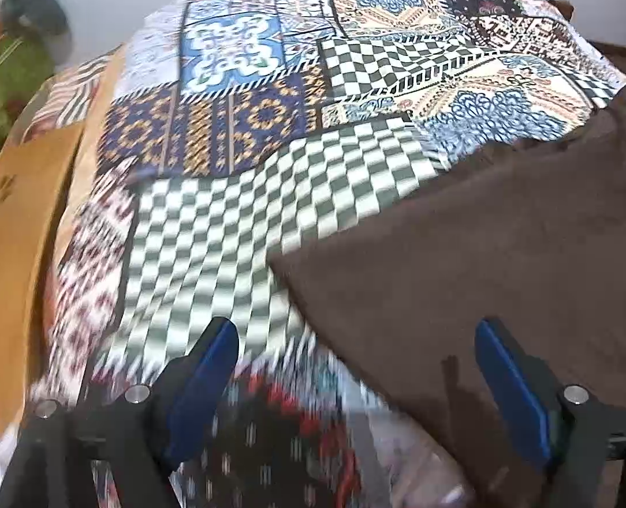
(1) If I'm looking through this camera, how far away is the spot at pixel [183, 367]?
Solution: 87 mm
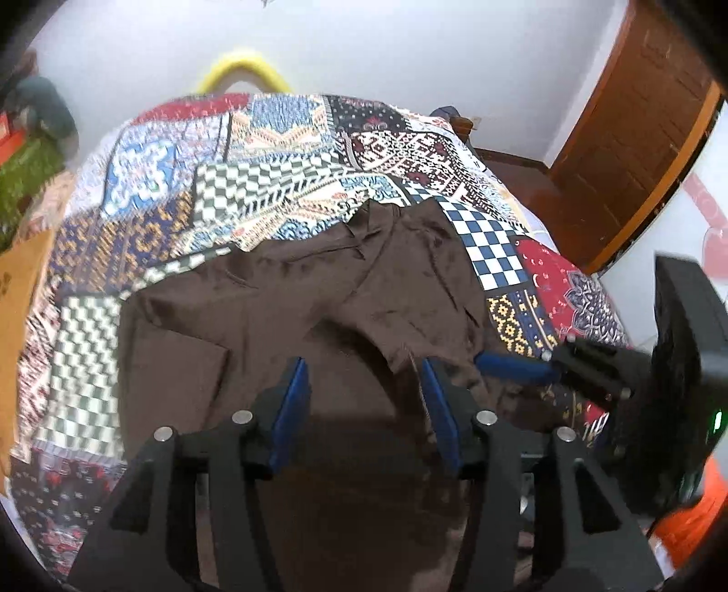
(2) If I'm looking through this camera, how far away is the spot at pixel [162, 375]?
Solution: 143 mm
